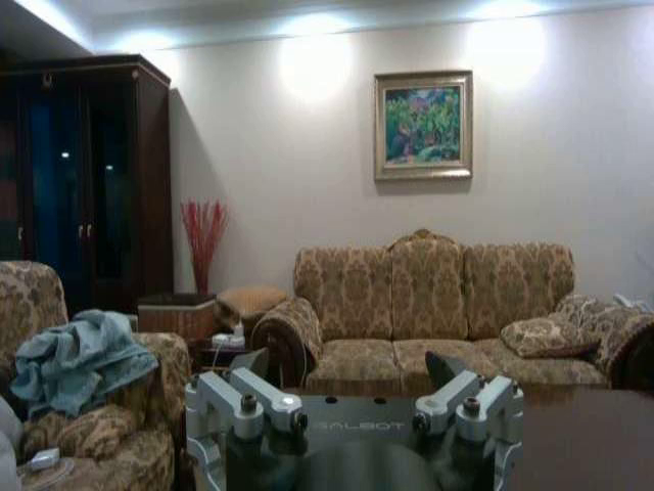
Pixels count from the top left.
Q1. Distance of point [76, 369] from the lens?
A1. 1280 millimeters

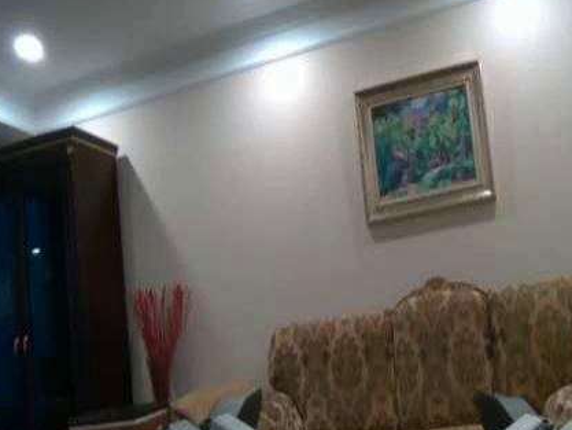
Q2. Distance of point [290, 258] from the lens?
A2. 2991 millimeters

